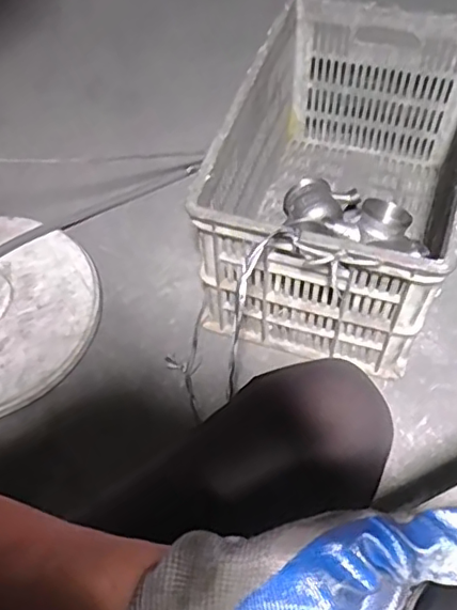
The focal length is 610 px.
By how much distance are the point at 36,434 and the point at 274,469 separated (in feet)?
1.861

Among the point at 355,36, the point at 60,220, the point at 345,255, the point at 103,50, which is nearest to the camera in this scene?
the point at 345,255

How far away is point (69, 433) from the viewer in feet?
2.852

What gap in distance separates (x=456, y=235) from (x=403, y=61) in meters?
0.402

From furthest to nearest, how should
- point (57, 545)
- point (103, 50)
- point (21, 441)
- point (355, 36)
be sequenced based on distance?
point (103, 50), point (355, 36), point (21, 441), point (57, 545)

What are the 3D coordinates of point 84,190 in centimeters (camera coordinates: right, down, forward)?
(-25.0, -19.7, 107.6)

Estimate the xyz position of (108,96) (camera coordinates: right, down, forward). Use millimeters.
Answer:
(-239, -411, 1248)

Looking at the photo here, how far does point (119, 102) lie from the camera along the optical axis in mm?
1259

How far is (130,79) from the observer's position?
4.111 ft

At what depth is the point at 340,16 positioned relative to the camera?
933 millimetres

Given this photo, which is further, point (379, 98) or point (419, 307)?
point (379, 98)

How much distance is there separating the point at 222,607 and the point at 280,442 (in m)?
0.181

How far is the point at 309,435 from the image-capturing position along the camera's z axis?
39.5cm

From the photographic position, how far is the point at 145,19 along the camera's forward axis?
1235mm

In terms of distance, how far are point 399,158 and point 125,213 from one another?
18.88 inches

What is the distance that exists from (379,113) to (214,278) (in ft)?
1.407

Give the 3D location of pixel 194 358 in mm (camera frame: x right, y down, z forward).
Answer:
(-50, 80, 906)

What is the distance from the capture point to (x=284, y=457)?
0.389 m

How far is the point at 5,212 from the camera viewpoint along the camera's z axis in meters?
1.050

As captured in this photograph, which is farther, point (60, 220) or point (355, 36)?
point (60, 220)

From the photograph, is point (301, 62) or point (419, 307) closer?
point (419, 307)

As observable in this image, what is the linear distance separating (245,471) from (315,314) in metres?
0.452

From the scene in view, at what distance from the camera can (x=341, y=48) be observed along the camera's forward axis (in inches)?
38.22
